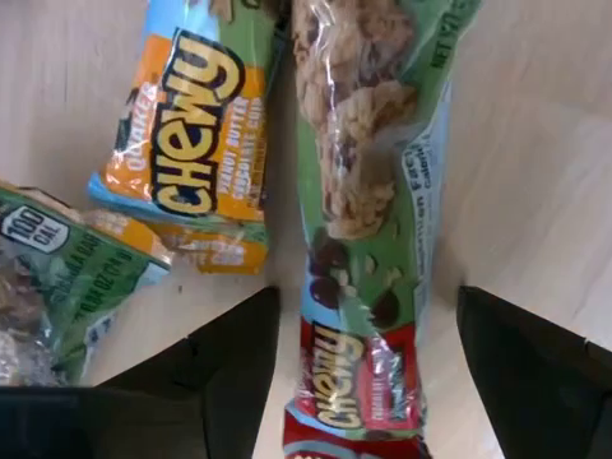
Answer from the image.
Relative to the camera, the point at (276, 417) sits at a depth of 0.124 m.
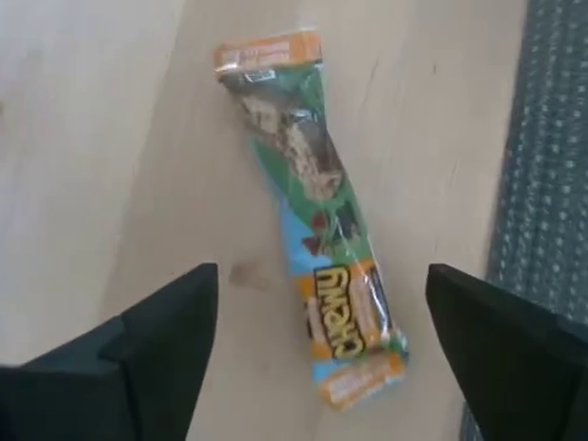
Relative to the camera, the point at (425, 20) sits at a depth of 0.162 m.
